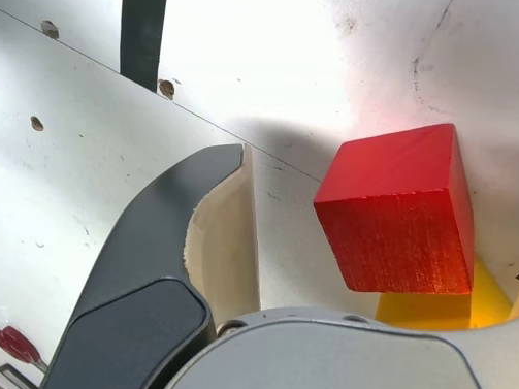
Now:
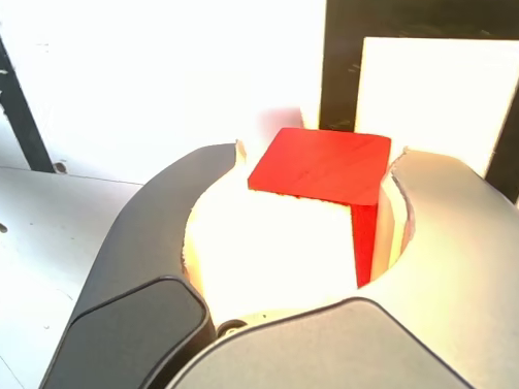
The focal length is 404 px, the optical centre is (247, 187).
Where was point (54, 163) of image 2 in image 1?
[160, 79]
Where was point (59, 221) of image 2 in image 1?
[123, 149]
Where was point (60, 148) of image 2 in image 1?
[183, 63]
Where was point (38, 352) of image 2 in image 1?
[16, 262]
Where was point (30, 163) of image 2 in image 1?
[123, 64]
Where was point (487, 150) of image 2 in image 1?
out of view
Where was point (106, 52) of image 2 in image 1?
out of view
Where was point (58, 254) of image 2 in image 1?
[99, 183]
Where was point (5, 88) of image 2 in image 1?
out of view
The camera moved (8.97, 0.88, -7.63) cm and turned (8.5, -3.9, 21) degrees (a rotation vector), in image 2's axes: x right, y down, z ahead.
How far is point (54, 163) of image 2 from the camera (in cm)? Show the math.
Same point in image 1: (160, 79)
Lens distortion: small
Without the rotation = (160, 79) rotated by (-8.5, 3.9, -21) degrees = (169, 173)
Shift in x = 169 - 54 = 115 px
Pixels from centre = 169 - 247 = -78 px
Depth = (focal length * move right - pixels from centre * move ahead) / shift = (404 * 8.97 - (-78) * (-7.63)) / 115 = (3623.88 - 595.14) / 115 = 3028.74 / 115 = 26.3 cm
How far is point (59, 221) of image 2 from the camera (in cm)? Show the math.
Same point in image 1: (123, 149)
Lens distortion: small
Without the rotation = (123, 149) rotated by (-8.5, 3.9, -21) degrees = (157, 249)
Shift in x = 157 - 59 = 98 px
Pixels from centre = 157 - 247 = -90 px
Depth = (focal length * move right - pixels from centre * move ahead) / shift = (404 * 8.97 - (-90) * (-7.63)) / 98 = (3623.88 - 686.7) / 98 = 2937.18 / 98 = 30.0 cm
